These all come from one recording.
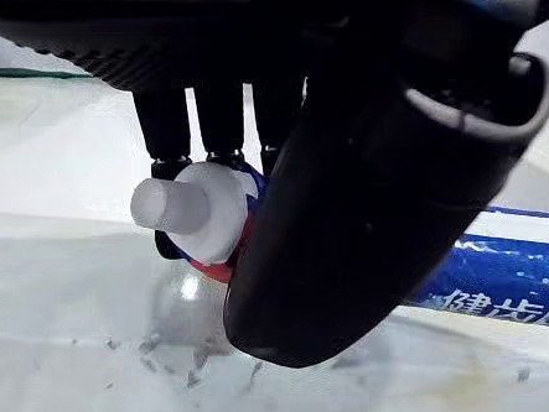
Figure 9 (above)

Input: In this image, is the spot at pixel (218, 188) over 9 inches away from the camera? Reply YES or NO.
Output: NO
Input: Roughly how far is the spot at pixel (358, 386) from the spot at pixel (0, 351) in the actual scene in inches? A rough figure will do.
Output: 5
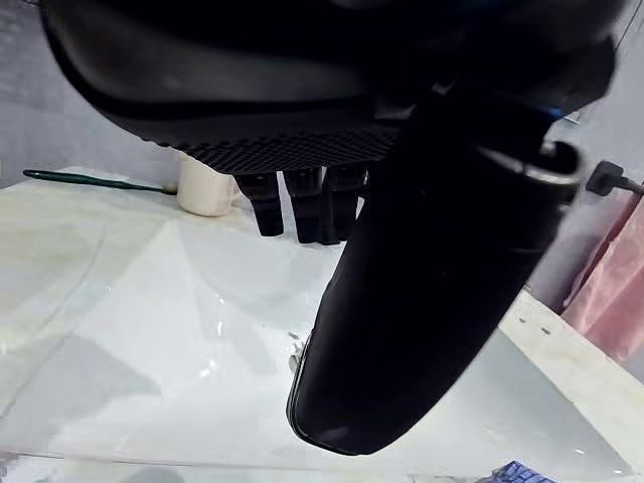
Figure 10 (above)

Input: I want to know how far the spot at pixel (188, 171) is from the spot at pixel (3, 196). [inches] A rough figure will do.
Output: 8
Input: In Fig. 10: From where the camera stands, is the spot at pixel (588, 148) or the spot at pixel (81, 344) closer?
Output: spot at pixel (81, 344)
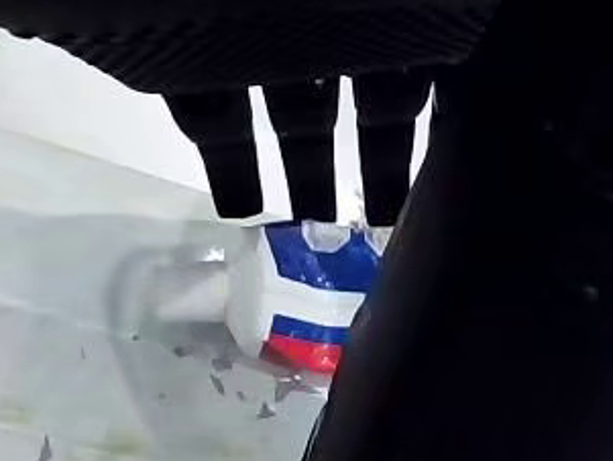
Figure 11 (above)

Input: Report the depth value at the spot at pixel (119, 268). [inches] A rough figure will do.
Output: 8
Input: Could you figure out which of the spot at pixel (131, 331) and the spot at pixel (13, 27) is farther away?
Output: spot at pixel (131, 331)
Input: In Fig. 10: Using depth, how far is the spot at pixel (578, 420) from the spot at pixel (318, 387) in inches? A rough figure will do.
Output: 16
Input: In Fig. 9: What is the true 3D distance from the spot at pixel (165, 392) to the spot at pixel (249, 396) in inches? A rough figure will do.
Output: 1
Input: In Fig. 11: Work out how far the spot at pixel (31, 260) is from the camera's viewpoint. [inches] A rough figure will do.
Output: 7
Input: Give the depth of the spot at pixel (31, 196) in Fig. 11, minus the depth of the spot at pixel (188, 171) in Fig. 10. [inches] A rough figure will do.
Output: -8
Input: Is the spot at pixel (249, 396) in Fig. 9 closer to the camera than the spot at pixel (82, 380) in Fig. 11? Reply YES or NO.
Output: YES
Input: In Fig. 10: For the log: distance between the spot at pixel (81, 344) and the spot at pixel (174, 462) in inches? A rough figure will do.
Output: 4
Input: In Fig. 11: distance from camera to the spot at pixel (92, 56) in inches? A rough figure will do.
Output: 3
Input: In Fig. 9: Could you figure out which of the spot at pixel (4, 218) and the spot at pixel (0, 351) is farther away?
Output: spot at pixel (4, 218)
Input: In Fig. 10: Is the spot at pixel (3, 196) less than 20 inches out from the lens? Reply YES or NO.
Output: YES
